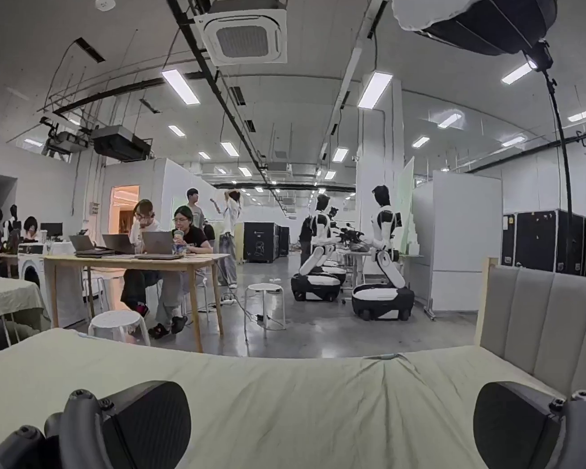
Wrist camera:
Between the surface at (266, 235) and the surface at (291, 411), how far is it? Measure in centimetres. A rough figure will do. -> 768 cm
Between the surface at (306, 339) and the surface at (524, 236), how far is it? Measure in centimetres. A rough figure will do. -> 375 cm
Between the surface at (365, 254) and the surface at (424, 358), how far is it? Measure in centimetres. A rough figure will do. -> 271 cm
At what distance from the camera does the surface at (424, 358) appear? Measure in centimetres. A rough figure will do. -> 77 cm
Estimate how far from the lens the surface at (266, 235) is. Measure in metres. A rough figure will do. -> 8.15 m
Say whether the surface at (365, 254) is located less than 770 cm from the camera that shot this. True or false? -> true
